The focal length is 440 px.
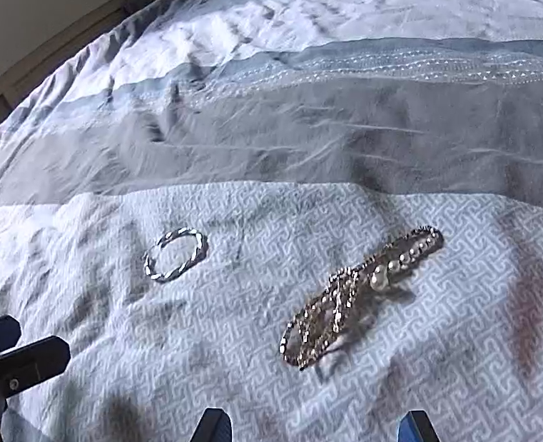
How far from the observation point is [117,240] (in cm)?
28.8

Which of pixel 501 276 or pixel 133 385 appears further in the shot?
pixel 133 385

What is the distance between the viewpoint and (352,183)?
235 millimetres

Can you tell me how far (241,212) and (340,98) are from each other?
0.444 ft

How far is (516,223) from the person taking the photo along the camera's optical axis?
0.589ft

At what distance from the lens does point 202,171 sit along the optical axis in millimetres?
312

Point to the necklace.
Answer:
(354,295)

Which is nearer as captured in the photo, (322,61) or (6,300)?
(6,300)

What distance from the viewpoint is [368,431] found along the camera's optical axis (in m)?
0.140

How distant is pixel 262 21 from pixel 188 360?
563 millimetres

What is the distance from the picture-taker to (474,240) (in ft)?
0.595

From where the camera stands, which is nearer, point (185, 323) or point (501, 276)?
point (501, 276)

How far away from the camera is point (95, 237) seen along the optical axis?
300mm

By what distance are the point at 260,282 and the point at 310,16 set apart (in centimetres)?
47.9

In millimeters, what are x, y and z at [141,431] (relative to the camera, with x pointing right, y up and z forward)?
(-59, -88, 170)

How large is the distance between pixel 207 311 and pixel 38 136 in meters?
0.573

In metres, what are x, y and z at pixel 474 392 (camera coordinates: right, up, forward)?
(0.072, -0.059, 0.135)

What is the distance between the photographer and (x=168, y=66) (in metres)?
0.604
